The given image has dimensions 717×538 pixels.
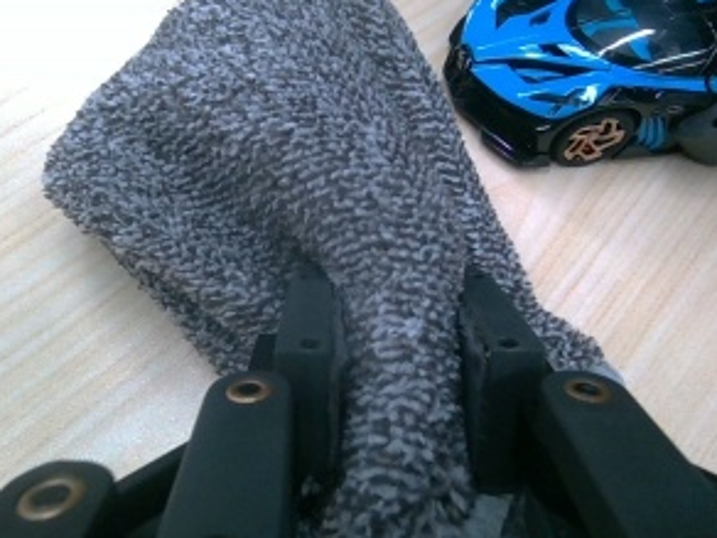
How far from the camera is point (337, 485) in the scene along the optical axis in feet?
0.242

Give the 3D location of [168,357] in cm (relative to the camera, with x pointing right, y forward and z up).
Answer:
(-4.4, 12.1, -2.0)

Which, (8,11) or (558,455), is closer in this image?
(558,455)

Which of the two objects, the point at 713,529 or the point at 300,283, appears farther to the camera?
the point at 300,283

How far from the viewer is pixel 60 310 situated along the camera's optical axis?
0.416ft

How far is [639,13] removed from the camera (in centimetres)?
15.7

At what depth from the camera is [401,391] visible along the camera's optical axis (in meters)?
0.077

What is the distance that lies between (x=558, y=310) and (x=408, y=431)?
78mm

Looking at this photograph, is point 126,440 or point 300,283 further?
point 126,440

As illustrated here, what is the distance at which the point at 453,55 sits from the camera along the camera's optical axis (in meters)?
0.165

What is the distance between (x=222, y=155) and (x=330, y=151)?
0.020 metres

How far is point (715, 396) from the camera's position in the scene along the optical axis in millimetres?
131

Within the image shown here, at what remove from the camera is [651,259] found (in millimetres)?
148

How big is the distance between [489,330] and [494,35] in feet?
0.375

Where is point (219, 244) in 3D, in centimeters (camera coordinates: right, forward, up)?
(-2.6, 9.9, 0.5)

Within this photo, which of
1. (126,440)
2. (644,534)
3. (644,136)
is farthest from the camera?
(644,136)

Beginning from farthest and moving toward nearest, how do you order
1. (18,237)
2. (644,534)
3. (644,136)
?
(644,136) > (18,237) > (644,534)

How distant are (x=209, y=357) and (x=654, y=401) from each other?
104mm

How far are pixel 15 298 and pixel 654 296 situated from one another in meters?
0.163

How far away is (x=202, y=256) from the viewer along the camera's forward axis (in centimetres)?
9.9

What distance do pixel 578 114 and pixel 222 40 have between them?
0.098m

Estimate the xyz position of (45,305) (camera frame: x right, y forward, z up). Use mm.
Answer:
(-77, 127, -9)

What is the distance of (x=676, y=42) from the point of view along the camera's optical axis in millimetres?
154
